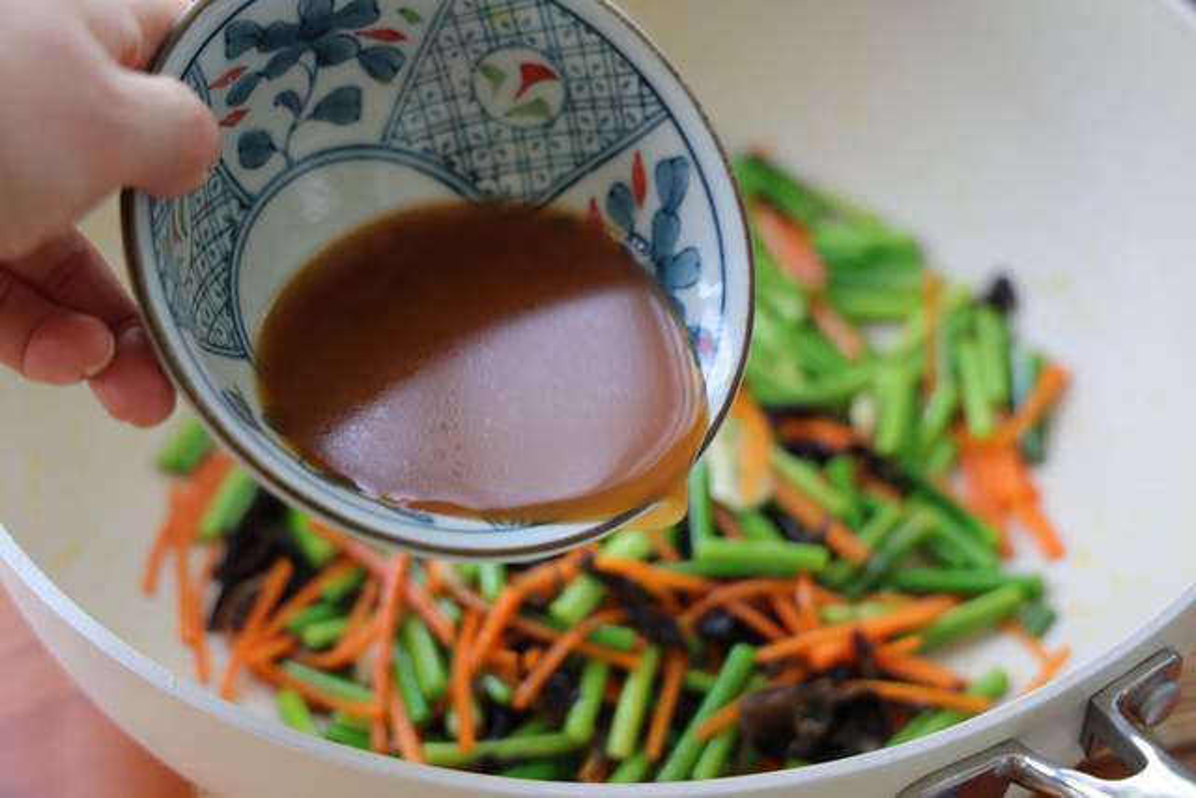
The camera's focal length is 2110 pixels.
The breadth of the orange carrot strip located at (385, 641) is about 0.3 centimeters.
The breadth of the shredded carrot located at (862, 627) is about 0.4 centimeters.
A ruler laid along the brown sauce located at (486, 369) would read about 8.3 centimeters.
